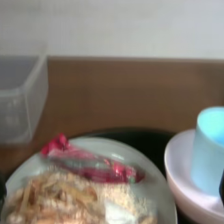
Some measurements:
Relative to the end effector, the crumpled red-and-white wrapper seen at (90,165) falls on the left.
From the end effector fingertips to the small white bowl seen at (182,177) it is 8.0 inches.
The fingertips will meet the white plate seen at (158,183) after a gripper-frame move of 2.1 inches right, 5.0 inches down and 4.7 inches forward.
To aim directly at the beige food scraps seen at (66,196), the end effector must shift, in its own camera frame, down.
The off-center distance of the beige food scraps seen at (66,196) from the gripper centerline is 1.9 inches left.
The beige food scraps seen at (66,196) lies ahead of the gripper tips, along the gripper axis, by 3.5 inches.
